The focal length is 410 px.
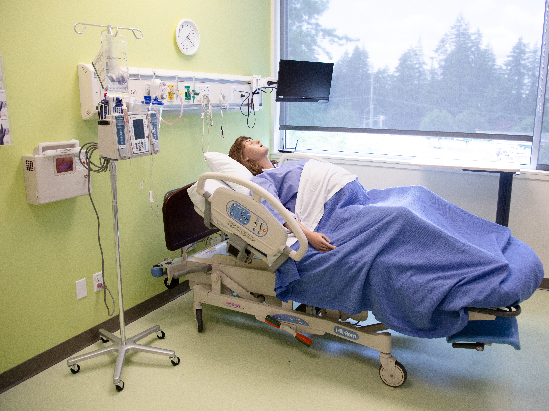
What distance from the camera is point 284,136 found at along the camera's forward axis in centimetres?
402

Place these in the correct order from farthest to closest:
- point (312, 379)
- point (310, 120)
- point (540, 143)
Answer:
1. point (310, 120)
2. point (540, 143)
3. point (312, 379)

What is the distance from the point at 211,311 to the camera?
275cm

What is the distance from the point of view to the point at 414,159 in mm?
3106

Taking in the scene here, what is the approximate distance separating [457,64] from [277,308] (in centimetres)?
235

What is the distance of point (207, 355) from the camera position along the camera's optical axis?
2.25 metres

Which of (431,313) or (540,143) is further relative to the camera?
(540,143)

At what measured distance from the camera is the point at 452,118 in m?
3.28

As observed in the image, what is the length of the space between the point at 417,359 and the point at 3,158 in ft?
7.37

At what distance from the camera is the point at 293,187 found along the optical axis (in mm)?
2432

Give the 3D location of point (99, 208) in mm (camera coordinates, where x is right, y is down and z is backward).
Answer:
(-985, 19, -2326)

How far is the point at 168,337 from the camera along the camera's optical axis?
7.95 feet

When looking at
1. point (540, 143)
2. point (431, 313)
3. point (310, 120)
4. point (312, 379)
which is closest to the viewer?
point (431, 313)

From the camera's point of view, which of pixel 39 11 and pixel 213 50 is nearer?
pixel 39 11

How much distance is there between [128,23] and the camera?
238 cm

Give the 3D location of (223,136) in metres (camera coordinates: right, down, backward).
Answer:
(-0.40, -0.54, -3.24)

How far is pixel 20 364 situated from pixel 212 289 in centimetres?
101

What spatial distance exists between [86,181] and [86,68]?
1.86ft

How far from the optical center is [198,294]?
8.13 ft

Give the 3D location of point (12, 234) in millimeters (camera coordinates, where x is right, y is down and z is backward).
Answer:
(-1218, 134, -1926)

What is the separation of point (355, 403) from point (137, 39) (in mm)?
2264

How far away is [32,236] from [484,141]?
3142 millimetres

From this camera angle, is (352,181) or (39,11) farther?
(352,181)
